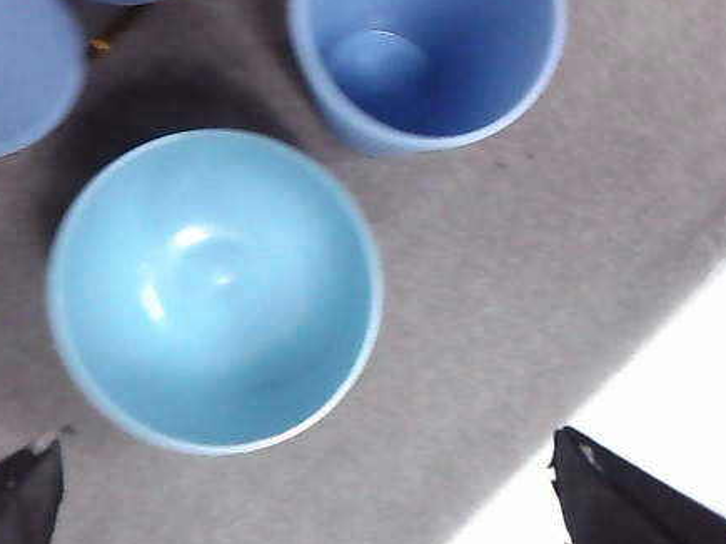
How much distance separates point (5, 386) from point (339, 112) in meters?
0.20

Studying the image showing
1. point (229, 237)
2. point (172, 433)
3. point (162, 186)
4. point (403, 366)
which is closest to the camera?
point (172, 433)

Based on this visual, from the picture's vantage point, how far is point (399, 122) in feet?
1.11

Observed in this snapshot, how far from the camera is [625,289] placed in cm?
35.4

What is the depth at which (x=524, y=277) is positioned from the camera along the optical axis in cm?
34.9

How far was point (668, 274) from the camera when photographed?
357 mm

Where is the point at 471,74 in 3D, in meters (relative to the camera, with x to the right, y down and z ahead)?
(0.041, -0.076, 0.294)

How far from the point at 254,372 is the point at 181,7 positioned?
0.16 m

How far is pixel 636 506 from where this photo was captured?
0.10 meters

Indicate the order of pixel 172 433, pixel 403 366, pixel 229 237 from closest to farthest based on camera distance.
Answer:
pixel 172 433, pixel 229 237, pixel 403 366

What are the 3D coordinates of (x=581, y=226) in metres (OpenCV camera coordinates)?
(0.099, -0.021, 0.352)

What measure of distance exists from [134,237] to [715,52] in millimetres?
273

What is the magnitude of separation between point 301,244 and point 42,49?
122 mm

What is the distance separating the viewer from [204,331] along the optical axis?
0.32 meters

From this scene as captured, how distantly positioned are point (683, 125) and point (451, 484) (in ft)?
0.64

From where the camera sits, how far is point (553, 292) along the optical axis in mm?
350

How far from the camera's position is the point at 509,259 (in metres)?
0.35

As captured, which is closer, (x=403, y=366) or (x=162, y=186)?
(x=162, y=186)

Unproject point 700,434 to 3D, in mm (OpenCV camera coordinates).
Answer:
(153, 74, 358)

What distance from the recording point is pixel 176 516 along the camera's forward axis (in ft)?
1.08

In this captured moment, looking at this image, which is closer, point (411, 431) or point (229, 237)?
point (229, 237)

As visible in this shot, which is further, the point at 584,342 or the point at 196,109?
the point at 584,342

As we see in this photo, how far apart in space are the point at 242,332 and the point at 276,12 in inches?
5.61
